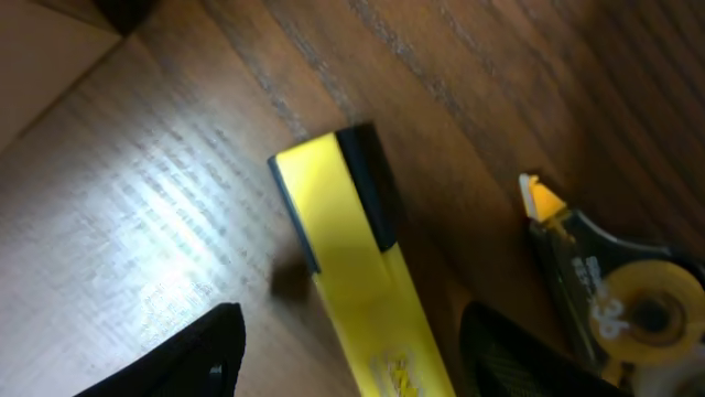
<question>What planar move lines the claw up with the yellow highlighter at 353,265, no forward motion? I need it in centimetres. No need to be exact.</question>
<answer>right: 0 centimetres and up: 2 centimetres</answer>
